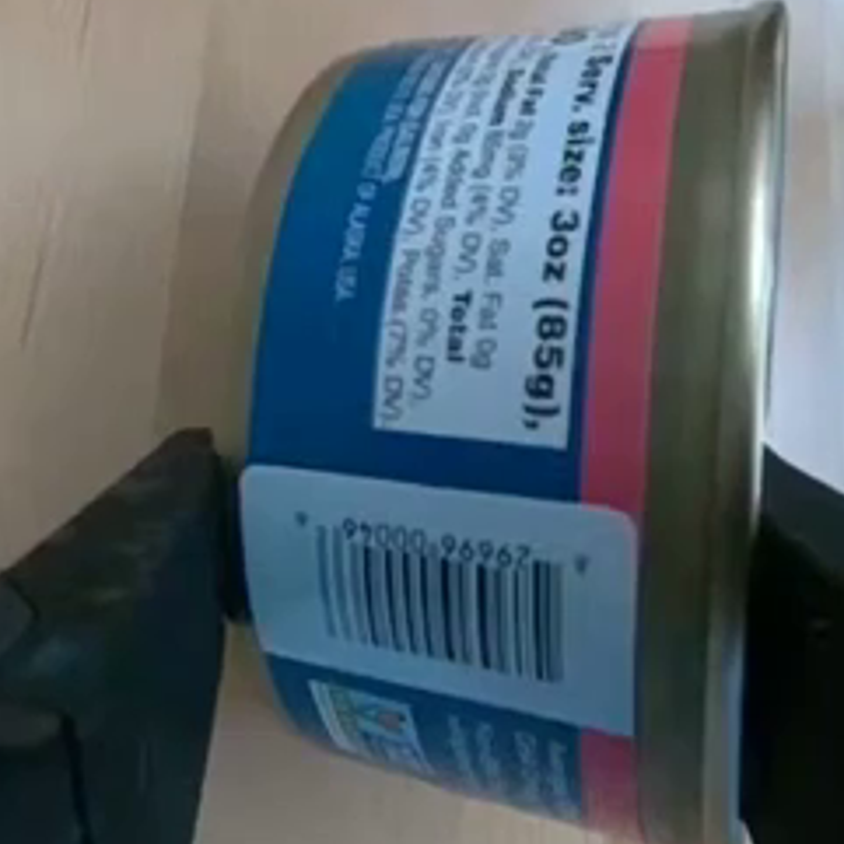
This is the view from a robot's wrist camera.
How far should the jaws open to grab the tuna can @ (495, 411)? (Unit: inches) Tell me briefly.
The tuna can @ (495, 411) is approximately 1.6 inches in width.
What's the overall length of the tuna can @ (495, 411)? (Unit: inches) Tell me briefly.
Judging from the image, the tuna can @ (495, 411) is about 2.6 inches long.
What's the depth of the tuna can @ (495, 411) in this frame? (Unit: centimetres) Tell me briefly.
From the lens, the tuna can @ (495, 411) is about 8.5 centimetres away.
